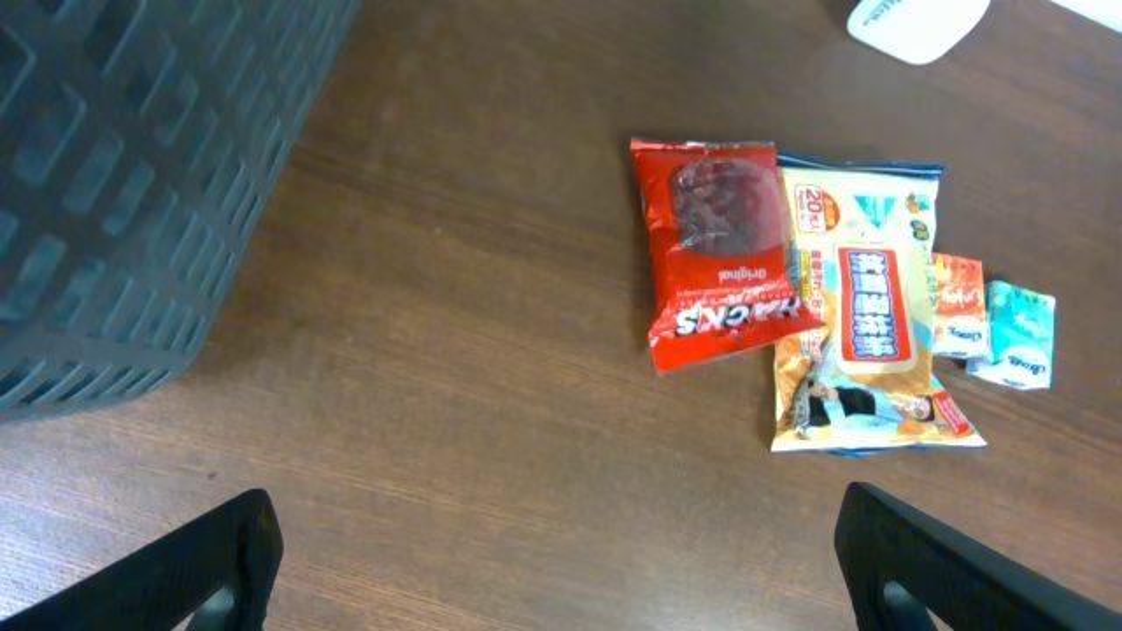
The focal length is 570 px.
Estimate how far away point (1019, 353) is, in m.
0.426
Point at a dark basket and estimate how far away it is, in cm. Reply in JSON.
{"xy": [158, 88], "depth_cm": 18.6}
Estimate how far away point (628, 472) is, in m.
0.376
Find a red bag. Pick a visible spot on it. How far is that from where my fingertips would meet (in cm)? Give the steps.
Where the fingertips would meet: pixel (555, 518), depth ~ 9.5 cm
Red bag: pixel (726, 297), depth ~ 37.1 cm
Ahead = object depth - fingertip depth = 37.1 - 9.5 = 27.6 cm
Right of the fingertips ~ 10.9 cm
Down from the fingertips ~ -4.7 cm
Distance = sqrt(ahead**2 + right**2 + down**2) = sqrt(27.6**2 + 10.9**2 + (-4.7)**2) = 30.0 cm
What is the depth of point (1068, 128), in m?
0.520
